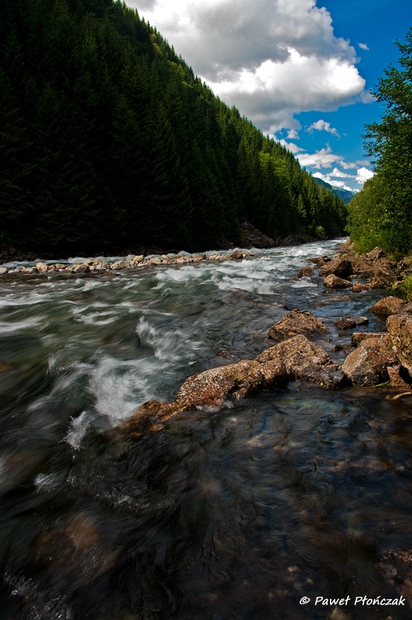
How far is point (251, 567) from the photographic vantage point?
2.23 meters

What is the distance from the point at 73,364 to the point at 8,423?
1733mm

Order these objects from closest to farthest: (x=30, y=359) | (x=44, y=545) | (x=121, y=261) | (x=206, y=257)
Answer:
(x=44, y=545) → (x=30, y=359) → (x=121, y=261) → (x=206, y=257)

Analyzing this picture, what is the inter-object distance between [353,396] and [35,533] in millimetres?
3915

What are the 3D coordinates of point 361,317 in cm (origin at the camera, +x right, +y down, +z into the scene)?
(388, 18, 797)

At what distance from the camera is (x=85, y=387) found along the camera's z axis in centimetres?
521

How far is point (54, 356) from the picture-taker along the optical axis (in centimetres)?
663

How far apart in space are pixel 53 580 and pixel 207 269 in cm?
1874

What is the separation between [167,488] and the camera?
10.2ft

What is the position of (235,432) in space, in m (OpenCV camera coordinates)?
(0.36, 1.47, 3.82)

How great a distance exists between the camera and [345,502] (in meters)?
2.68

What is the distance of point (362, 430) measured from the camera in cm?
362

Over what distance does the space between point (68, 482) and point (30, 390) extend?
106 inches

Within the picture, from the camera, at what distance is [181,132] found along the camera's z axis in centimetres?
4472

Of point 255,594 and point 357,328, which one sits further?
point 357,328

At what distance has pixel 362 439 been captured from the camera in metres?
3.48

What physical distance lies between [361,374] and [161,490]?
3.22 m

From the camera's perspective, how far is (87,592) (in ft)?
7.25

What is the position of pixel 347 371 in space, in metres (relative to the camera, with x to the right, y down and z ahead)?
(2.10, 0.92, 4.75)

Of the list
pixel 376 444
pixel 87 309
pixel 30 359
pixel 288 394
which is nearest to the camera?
pixel 376 444

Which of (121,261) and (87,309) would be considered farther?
(121,261)

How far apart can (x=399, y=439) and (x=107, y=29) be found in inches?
2822

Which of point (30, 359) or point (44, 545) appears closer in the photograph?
point (44, 545)
